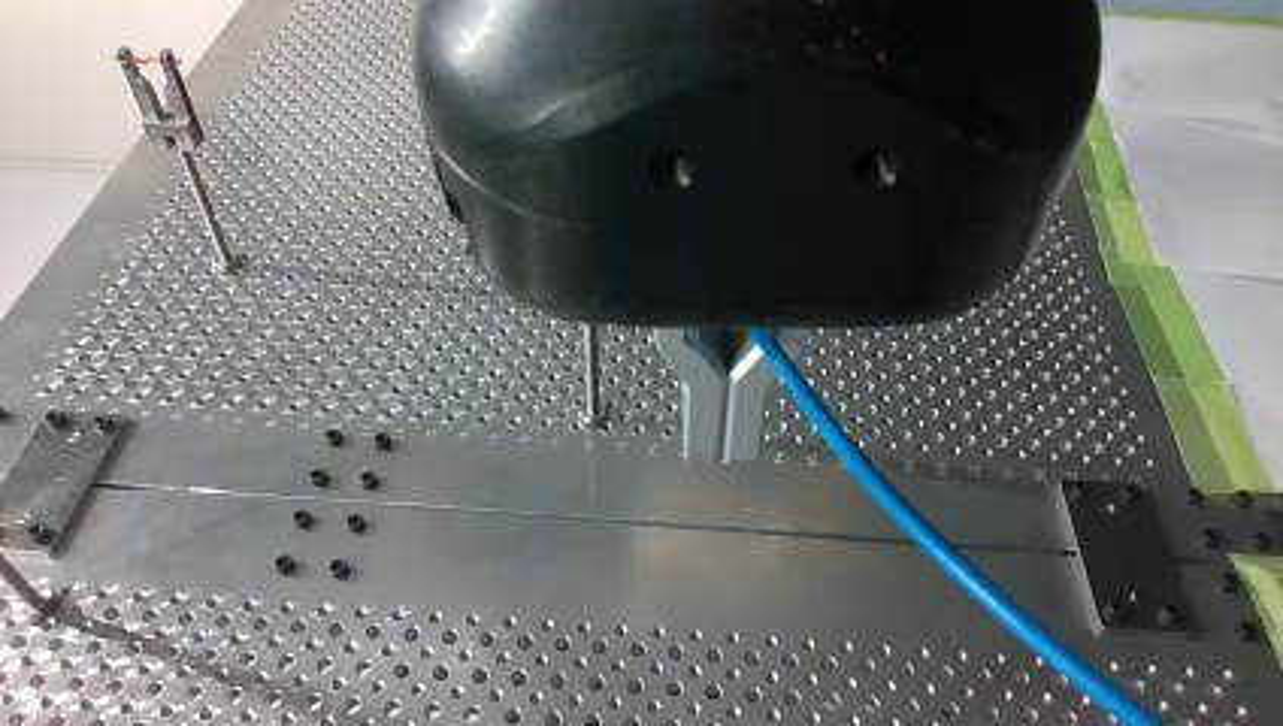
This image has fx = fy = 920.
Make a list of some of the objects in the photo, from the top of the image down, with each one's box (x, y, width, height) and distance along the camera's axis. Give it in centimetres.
metal clamp: [118, 45, 124, 227]; 58.4 cm
metal post: [179, 148, 57, 124]; 67.2 cm
metal post: [581, 324, 24, 106]; 58.9 cm

